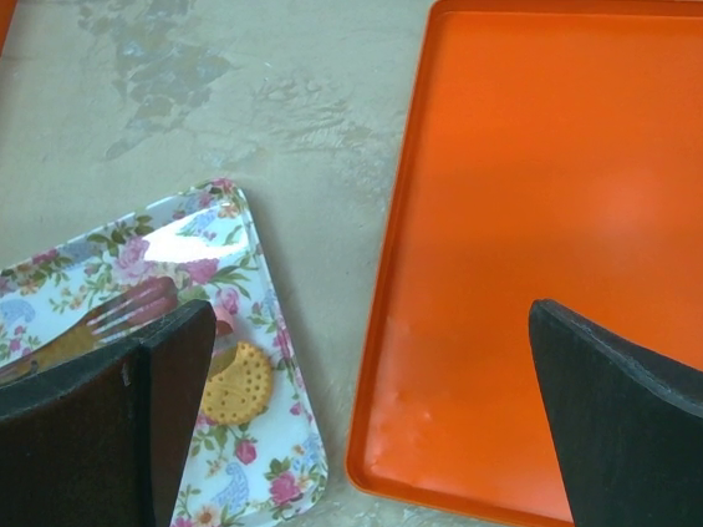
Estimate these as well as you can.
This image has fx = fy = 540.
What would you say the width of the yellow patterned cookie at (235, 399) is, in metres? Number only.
0.046
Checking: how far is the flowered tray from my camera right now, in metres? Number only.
0.302
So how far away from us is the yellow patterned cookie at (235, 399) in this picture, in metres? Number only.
0.307
